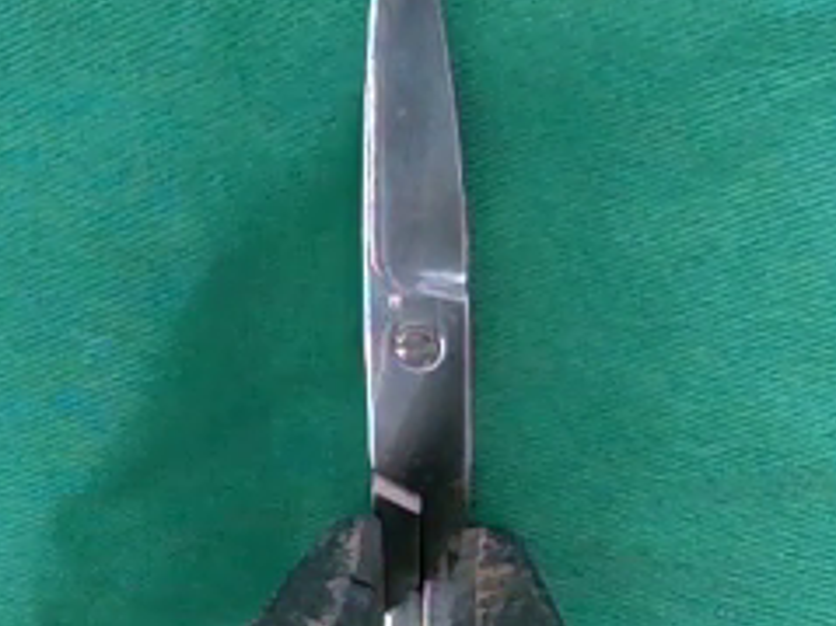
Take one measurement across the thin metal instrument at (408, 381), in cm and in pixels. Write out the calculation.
Physical size ≈ 1.0 cm
Opposite edges: (369, 381), (470, 381)
Size in pixels = 470 - 369 = 101 px
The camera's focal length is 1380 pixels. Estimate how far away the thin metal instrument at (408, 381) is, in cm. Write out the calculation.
Depth = focal length · physical size / size in pixels = 1380 · 1.0 / 101 = 13.7 cm
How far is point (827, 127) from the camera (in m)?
0.120
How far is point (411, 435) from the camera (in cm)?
13.9
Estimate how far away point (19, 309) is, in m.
0.141
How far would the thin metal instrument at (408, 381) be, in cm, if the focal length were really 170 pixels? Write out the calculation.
Depth = focal length · physical size / size in pixels = 170 · 1.0 / 101 = 1.7 cm
